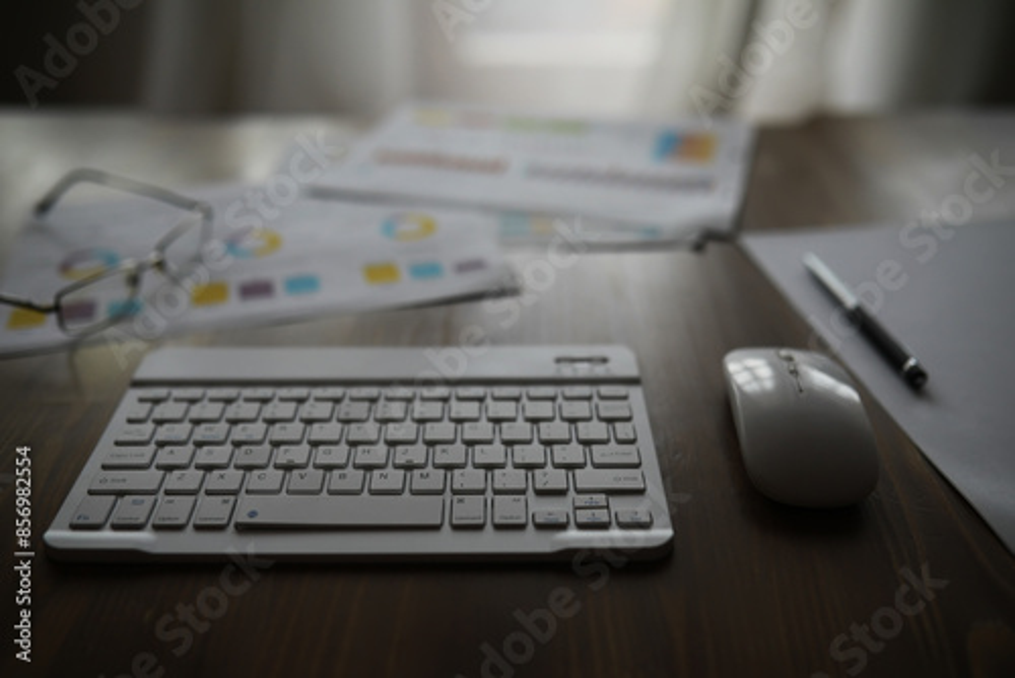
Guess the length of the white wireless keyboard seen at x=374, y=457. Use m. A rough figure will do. The longest measurement of the white wireless keyboard seen at x=374, y=457 is around 0.24 m.
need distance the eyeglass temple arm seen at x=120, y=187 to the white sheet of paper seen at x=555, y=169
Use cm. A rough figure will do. The direct distance between the eyeglass temple arm seen at x=120, y=187 and the white sheet of paper seen at x=555, y=169 works out to 27 cm.
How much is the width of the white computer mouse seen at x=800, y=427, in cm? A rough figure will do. In reality, the white computer mouse seen at x=800, y=427 is 6 cm wide.
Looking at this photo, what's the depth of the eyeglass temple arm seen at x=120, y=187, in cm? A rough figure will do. From the lens, the eyeglass temple arm seen at x=120, y=187 is about 70 cm away.
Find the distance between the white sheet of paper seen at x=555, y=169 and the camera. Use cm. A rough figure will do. From the viewpoint of this photo, the white sheet of paper seen at x=555, y=169 is 73 cm away.
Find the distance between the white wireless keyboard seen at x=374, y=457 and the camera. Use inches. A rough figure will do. The camera is separated from the white wireless keyboard seen at x=374, y=457 by 19 in.
